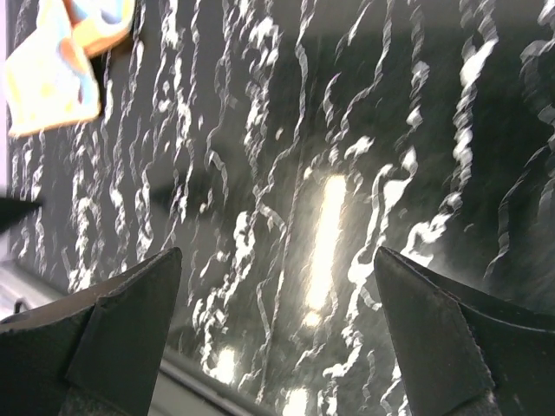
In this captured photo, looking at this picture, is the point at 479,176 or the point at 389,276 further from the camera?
the point at 479,176

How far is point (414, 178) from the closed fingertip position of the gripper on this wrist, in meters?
0.169

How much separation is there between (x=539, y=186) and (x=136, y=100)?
0.427 meters

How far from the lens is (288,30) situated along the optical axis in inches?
12.35

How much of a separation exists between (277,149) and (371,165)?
9.3 cm

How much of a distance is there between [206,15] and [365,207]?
10.40 inches

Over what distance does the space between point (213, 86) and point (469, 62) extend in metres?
0.241

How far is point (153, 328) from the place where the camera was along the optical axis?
0.117 meters

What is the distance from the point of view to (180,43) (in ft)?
1.248

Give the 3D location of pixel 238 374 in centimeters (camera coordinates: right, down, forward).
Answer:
(-4.8, 18.5, 38.2)

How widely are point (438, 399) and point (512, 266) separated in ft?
0.641

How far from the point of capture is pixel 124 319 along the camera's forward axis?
0.096 m

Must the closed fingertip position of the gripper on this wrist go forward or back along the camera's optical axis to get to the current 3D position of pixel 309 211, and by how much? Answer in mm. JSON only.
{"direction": "forward", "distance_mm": 170}

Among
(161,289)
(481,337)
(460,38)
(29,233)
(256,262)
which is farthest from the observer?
(29,233)

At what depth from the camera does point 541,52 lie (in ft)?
0.735

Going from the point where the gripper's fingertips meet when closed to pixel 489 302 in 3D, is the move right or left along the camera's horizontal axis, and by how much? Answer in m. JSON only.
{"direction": "right", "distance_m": 0.055}

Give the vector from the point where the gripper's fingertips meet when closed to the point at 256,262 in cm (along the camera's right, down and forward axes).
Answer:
(-2.4, 3.3, 20.6)

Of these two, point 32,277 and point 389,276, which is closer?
point 389,276

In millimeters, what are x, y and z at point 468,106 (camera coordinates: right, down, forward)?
(138, -78, 247)

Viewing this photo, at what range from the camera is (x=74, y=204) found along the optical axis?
1.696 ft

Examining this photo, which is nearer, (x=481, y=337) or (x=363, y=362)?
(x=481, y=337)

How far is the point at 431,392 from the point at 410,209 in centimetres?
19.6

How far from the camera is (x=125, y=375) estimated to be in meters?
0.096

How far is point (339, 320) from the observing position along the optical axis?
31.5 cm

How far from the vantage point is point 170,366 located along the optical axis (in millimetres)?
440

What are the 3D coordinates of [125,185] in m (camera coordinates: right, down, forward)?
(-0.208, -0.036, 0.451)

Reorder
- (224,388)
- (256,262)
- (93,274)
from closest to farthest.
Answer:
(256,262), (224,388), (93,274)
